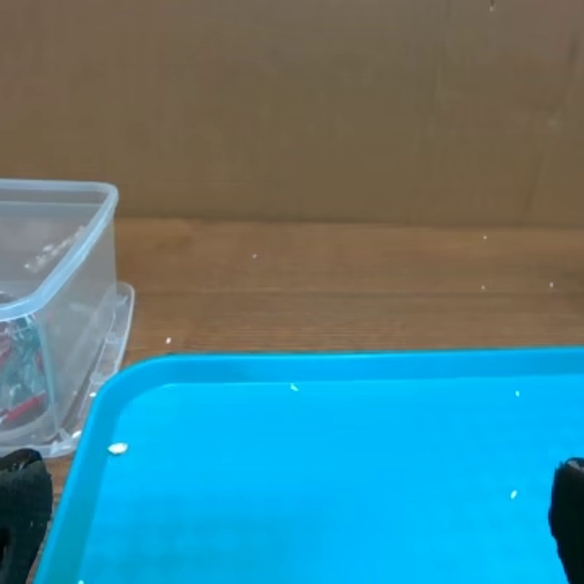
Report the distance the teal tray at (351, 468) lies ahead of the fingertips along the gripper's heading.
about 0.159 m

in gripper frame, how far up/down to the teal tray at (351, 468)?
down: 0.153 m

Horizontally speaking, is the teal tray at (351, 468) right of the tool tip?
yep

